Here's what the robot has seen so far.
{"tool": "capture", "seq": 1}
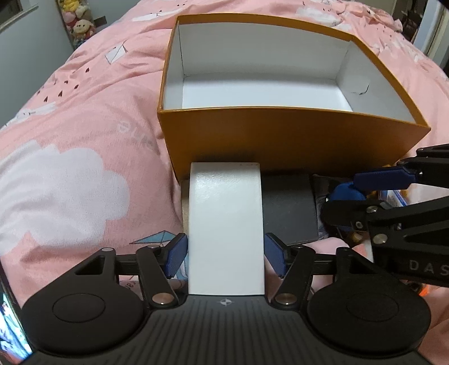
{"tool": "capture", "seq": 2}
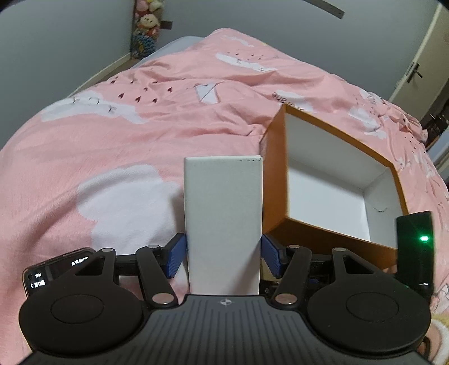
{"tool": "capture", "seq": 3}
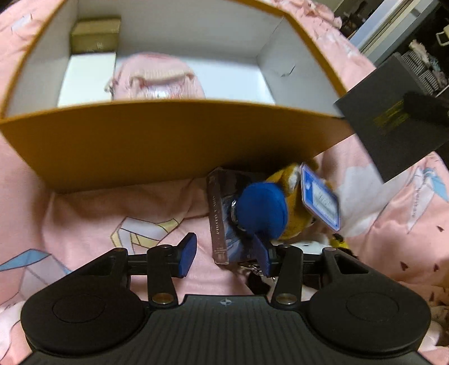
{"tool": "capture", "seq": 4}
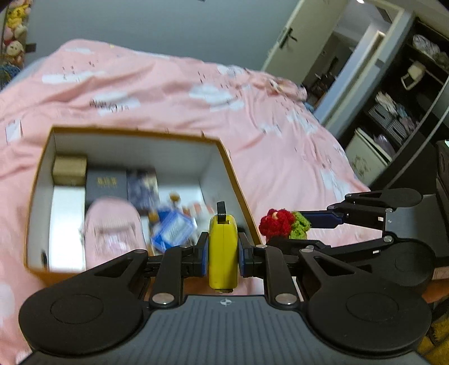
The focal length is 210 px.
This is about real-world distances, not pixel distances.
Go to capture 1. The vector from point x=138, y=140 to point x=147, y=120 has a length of 36 millimeters.
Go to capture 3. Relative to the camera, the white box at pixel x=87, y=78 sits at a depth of 156 millimeters.
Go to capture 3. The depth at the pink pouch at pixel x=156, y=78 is 152 millimeters.
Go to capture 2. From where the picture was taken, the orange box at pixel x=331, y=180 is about 414 millimeters away.
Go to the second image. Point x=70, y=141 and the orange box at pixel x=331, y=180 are 465 millimeters apart.
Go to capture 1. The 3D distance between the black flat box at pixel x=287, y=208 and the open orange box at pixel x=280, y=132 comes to 82 millimeters.
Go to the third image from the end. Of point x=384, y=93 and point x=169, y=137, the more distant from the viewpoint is point x=384, y=93.
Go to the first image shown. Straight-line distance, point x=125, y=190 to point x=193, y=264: 79 millimeters.
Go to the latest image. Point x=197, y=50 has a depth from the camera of 1605 millimeters.
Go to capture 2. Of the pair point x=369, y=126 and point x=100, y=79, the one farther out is point x=100, y=79.
